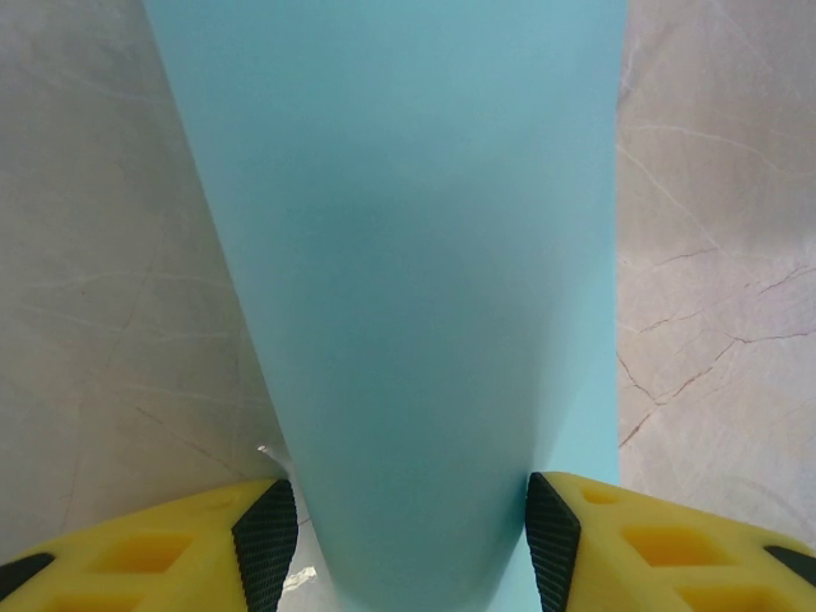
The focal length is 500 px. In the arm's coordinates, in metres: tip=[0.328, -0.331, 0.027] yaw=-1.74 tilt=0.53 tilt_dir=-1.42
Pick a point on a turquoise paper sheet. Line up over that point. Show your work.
Turquoise paper sheet: pixel (406, 158)
Where the gripper would land: (388, 478)
Error right in the picture ≈ 0.004 m
Error up in the picture ≈ 0.061 m
Picture right, in the arm's axes = (cos(yaw), sin(yaw)) = (cos(-1.74), sin(-1.74)) = (-0.168, -0.986)
Picture up, in the arm's axes = (-sin(yaw), cos(yaw)) = (0.986, -0.168)
Move = error right × picture right + error up × picture up = 0.004 × (-0.168, -0.986) + 0.061 × (0.986, -0.168) = (0.059, -0.014) m
Target = tip + move = (0.328, -0.331) + (0.059, -0.014) = (0.387, -0.345) m
Length of the move = √(0.059² + (-0.014)²) = 0.061 m
Already lined up (within 0.02 m)? 0.061 ≥ 0.02, so no
